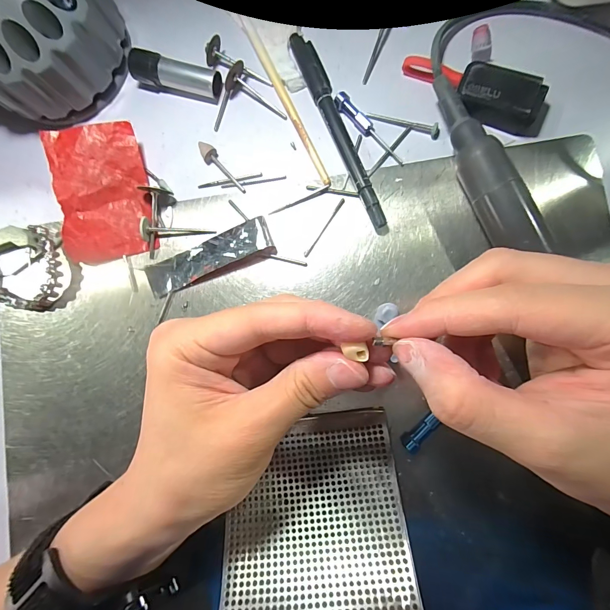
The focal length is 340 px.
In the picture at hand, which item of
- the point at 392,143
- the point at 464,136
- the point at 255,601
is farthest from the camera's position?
the point at 392,143

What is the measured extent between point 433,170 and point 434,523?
215 millimetres

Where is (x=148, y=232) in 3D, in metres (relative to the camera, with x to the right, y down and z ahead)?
(-0.102, -0.047, 0.222)

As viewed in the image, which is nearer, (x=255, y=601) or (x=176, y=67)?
(x=255, y=601)

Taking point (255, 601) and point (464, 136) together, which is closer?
point (255, 601)

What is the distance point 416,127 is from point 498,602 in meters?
0.293

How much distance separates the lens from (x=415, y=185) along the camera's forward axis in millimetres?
220

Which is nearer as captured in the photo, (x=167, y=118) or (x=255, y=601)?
(x=255, y=601)

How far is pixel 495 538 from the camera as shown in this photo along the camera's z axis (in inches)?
7.83

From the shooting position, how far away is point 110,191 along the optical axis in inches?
8.81

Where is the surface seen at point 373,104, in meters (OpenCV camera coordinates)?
(0.045, -0.132, 0.224)

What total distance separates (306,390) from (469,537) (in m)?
0.148

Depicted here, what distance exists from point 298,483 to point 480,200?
196 mm

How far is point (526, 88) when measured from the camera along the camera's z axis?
20.2cm

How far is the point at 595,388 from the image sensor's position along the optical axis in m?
0.112

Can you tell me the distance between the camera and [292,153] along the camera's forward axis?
228 mm

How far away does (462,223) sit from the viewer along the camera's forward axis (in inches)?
8.44

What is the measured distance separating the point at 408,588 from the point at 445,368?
0.402 ft

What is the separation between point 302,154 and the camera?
0.741 feet

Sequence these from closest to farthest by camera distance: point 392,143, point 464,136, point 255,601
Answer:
1. point 255,601
2. point 464,136
3. point 392,143

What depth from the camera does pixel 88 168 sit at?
21.7 cm

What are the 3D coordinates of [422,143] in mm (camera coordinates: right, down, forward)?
(77, -105, 222)

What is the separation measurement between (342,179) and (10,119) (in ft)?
0.796
